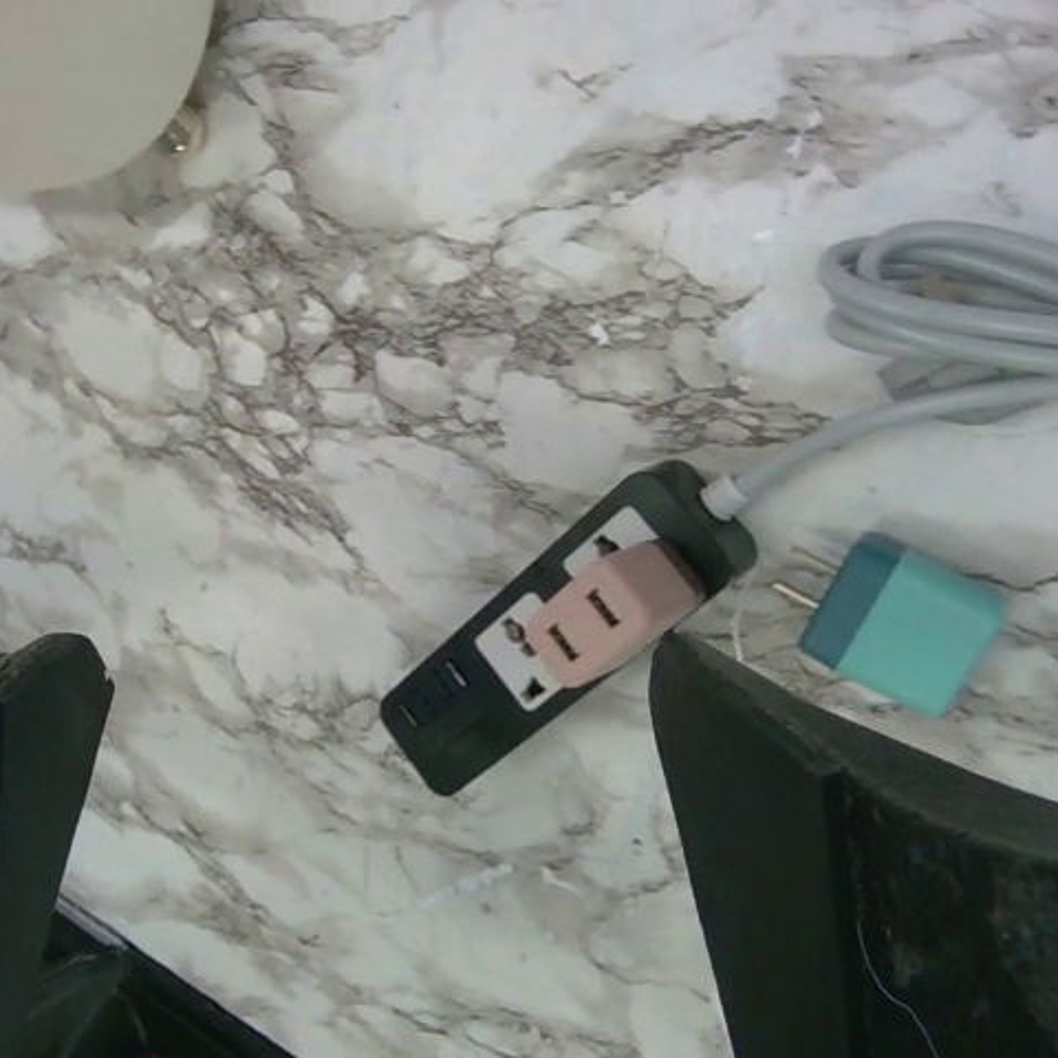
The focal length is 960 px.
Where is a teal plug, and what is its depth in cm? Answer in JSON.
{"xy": [902, 629], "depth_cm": 28.4}
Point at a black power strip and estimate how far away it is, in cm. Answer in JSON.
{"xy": [479, 695], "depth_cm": 36.6}
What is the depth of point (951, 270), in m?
0.267
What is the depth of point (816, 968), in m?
0.090
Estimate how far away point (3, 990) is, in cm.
11.3
